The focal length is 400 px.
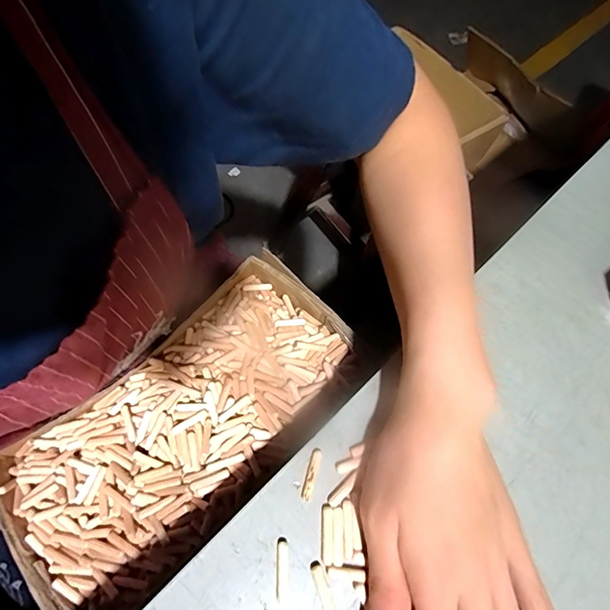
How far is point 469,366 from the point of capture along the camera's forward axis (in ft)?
0.781

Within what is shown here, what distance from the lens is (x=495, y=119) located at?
2.155ft

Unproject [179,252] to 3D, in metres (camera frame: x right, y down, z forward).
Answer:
(-0.087, -0.036, 0.281)

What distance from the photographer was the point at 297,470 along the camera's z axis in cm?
24.9

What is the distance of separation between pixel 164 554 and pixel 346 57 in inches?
13.73

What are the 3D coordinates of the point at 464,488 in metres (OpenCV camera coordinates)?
(0.085, 0.098, 0.217)

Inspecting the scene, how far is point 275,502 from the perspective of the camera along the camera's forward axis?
24.1cm

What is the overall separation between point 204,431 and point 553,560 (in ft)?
0.804

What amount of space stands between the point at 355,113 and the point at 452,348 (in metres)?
0.157

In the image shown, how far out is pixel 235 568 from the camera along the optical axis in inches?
8.88

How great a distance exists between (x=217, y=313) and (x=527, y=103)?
3.051 ft

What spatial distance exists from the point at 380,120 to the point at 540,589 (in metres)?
0.295

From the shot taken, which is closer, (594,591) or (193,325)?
(594,591)

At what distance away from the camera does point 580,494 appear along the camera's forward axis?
0.258 meters

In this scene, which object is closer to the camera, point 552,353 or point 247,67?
point 247,67

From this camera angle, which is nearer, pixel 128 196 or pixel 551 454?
pixel 128 196

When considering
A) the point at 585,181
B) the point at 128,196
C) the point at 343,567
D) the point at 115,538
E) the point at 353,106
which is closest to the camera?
the point at 128,196

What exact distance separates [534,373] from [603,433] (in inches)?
2.25

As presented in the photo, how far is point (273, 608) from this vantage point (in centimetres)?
21.9

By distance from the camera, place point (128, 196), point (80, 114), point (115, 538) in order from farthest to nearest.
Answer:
1. point (115, 538)
2. point (128, 196)
3. point (80, 114)

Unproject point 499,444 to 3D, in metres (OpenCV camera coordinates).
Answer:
(0.129, 0.092, 0.268)

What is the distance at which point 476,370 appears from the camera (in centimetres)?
23.7

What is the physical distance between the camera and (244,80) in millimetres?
223
